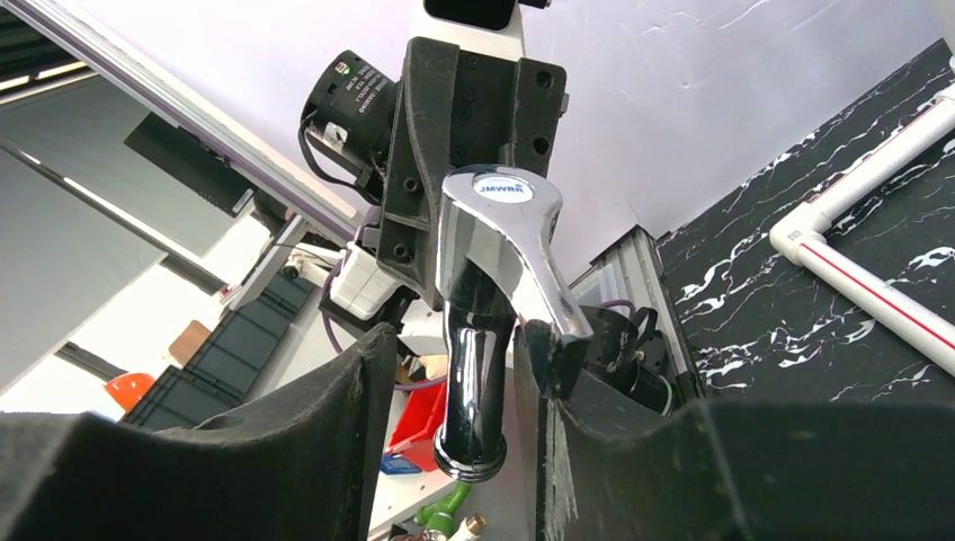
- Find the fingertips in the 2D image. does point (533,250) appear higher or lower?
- higher
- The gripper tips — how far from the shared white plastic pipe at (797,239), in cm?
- 42.5 centimeters
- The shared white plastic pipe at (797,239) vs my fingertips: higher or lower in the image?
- higher
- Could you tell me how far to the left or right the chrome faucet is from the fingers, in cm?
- 1.3 centimeters to the right
